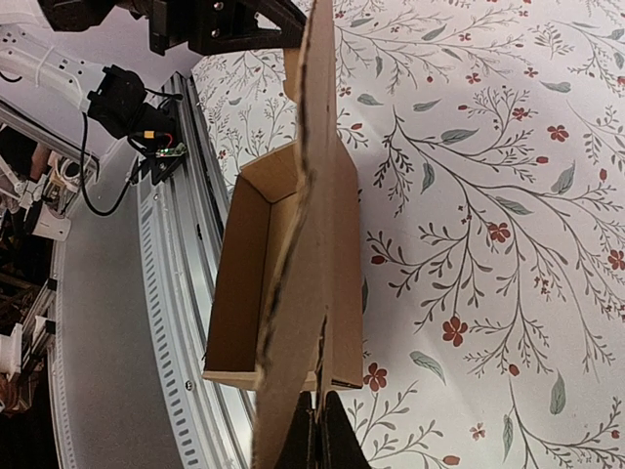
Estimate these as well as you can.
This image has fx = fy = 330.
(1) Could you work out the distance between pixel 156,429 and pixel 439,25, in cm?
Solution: 54 cm
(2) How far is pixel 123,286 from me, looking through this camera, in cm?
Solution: 42 cm
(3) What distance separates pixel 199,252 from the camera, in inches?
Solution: 14 in
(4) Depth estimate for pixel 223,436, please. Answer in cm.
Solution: 26 cm
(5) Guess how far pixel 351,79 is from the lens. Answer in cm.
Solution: 33 cm
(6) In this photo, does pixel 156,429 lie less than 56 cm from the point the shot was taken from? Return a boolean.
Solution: true
